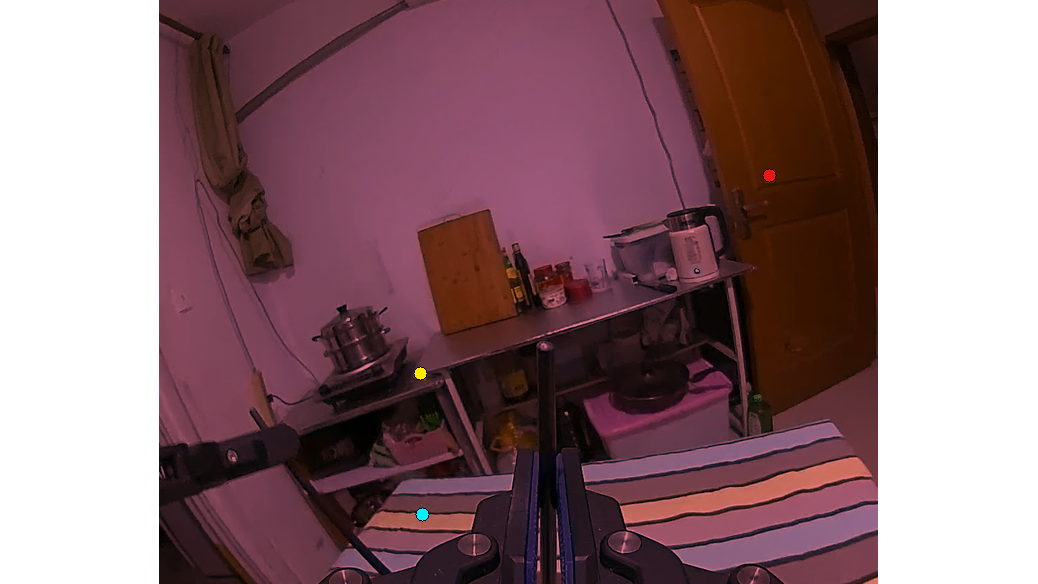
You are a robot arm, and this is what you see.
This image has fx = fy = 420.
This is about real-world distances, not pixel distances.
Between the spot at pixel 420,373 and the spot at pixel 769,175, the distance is one hundred forty-six centimetres.
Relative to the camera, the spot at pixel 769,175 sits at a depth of one hundred thirty-five centimetres.
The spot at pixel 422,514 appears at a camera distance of fifty-eight centimetres.
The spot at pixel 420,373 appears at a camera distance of one hundred twenty-eight centimetres.
